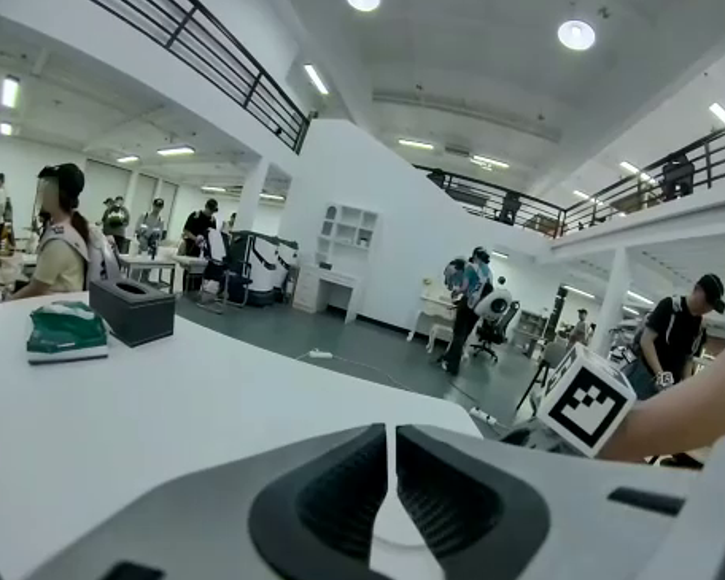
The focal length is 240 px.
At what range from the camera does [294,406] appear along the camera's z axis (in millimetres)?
402

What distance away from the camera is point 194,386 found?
36.6 centimetres

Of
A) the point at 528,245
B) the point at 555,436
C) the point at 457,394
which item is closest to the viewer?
the point at 555,436

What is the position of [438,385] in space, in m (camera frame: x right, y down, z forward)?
(0.784, 1.006, 2.311)

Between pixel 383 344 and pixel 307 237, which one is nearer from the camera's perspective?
pixel 383 344

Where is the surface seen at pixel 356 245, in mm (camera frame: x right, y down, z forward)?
(-100, -762, 4071)

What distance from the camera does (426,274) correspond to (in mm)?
3942

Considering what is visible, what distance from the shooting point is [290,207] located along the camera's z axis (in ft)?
14.74

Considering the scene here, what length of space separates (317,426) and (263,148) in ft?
14.65

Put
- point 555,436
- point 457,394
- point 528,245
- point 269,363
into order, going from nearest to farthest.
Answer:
point 555,436 < point 269,363 < point 457,394 < point 528,245

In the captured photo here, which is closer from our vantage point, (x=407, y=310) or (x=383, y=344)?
(x=383, y=344)

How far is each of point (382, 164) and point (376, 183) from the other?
1.228 feet

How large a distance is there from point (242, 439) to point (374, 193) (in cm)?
423.5

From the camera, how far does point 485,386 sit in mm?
2509

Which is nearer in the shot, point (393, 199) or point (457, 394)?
point (457, 394)

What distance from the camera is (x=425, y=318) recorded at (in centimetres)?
386.6

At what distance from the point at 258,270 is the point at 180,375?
10.808ft

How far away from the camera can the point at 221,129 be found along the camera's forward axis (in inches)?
110.38

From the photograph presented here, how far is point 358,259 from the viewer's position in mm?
4113

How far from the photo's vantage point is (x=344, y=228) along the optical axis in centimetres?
417.1

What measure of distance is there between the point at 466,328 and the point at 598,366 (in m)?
2.92

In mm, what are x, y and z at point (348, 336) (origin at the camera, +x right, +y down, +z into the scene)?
(-190, 626, 3220)

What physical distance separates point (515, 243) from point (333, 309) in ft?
13.84
